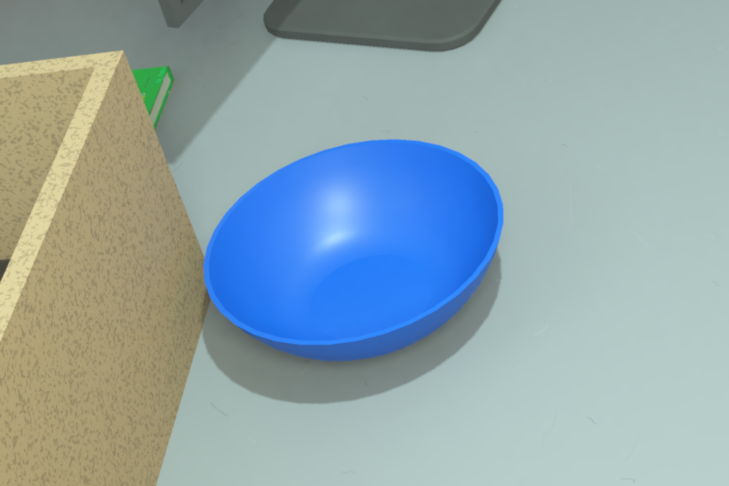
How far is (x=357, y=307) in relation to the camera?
2.917ft

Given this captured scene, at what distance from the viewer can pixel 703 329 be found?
2.694 feet

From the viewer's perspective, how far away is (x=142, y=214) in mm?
839

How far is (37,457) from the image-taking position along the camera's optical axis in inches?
27.48

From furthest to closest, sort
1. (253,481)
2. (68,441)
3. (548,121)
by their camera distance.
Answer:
(548,121), (253,481), (68,441)

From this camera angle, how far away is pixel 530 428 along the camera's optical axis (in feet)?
2.614

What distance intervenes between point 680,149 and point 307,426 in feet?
0.934

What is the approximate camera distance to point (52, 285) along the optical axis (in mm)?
726

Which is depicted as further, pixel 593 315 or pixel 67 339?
pixel 593 315

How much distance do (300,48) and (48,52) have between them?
0.683ft

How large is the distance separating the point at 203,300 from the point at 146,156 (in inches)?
4.25

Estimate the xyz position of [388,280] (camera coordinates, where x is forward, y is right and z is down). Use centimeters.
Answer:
(90.1, 1.4, 2.1)

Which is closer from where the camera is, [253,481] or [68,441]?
[68,441]

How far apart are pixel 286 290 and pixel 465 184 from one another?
0.119m

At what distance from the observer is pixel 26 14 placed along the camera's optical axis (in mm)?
1245

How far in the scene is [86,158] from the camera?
2.546ft

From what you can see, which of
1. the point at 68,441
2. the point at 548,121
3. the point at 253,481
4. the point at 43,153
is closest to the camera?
the point at 68,441

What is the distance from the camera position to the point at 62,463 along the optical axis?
0.722 m

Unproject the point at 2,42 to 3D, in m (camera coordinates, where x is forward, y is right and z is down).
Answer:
(1.219, -0.280, -0.155)

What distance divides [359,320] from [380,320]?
0.012 meters

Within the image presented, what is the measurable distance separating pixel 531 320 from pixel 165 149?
320mm

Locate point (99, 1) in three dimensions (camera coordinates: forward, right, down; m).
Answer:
(1.234, -0.208, -0.189)
